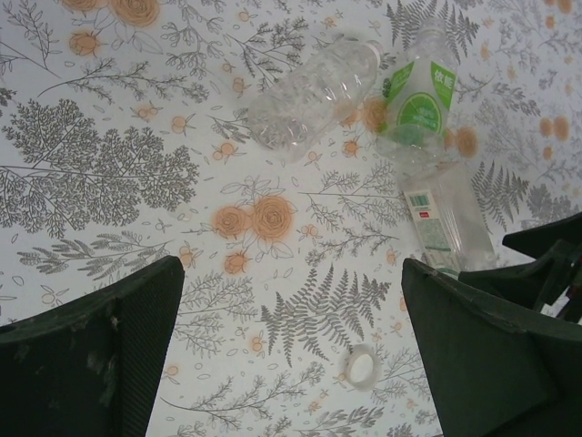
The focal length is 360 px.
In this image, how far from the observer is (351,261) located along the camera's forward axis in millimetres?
388

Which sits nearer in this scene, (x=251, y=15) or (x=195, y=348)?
(x=195, y=348)

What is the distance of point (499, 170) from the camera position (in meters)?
0.490

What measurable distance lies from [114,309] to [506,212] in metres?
0.537

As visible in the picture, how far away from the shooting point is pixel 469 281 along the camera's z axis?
355mm

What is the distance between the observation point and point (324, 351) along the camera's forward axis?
1.223 feet

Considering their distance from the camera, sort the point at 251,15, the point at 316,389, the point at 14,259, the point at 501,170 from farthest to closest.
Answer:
the point at 501,170 → the point at 316,389 → the point at 251,15 → the point at 14,259

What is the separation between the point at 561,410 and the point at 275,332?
0.999ft

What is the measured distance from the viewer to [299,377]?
36.1 centimetres

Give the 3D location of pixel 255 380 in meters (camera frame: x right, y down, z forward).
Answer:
(-0.031, 0.155, 0.341)

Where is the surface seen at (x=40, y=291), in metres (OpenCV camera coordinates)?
(-0.190, 0.056, 0.271)

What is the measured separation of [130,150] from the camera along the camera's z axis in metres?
0.298

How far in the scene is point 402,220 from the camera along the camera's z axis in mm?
418

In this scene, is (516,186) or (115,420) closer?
(115,420)

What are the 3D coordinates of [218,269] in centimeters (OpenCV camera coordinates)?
(-6.3, 4.7, 32.8)

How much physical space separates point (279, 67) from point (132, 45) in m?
0.136

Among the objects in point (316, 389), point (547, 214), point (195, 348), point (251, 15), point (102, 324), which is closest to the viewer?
point (102, 324)

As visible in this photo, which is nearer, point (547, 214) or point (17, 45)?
point (17, 45)

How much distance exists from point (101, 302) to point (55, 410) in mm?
28

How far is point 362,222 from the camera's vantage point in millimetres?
394

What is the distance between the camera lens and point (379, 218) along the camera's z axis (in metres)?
0.404

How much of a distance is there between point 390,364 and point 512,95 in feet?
1.346

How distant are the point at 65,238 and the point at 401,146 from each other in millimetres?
329
